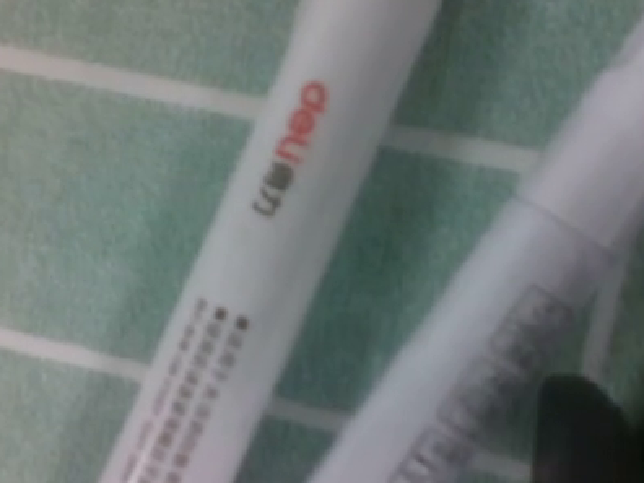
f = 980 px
- Estimate the extra distance from the camera to the spot at x=363, y=248 compared with the pale pen seen at x=571, y=189. (in centimeters)
- 2.4 cm
- Estimate the extra distance from the camera to the spot at x=306, y=348 compared with the spot at x=426, y=452. (in centimeters)
- 2.1 cm
- Estimate how far from the lens the spot at x=179, y=392 is.
A) 8.5 cm
B) 13.4 cm
- B) 13.4 cm
- What's the depth to the spot at x=204, y=252?
A) 3.3 cm
B) 13.7 cm
C) 5.3 cm
D) 8.5 cm
- B) 13.7 cm
- How far from the camera would you say the spot at x=33, y=101 is?
A) 9.1 cm
B) 24.6 cm
C) 15.0 cm
- C) 15.0 cm
- Tell me the distance between the camera and the spot at x=509, y=28.
A) 30.8 cm
B) 9.1 cm
C) 13.7 cm
D) 20.5 cm
- C) 13.7 cm
